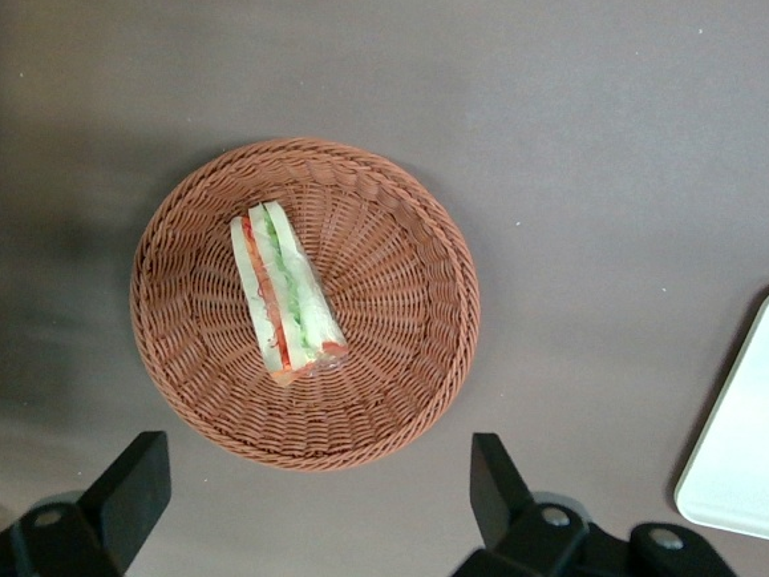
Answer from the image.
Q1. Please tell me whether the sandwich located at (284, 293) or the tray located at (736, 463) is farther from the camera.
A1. the tray

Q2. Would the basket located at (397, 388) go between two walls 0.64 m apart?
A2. yes

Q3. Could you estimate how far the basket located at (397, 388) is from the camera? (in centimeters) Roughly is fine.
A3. 48 cm

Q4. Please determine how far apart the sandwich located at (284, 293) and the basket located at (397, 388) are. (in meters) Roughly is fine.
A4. 0.15 m

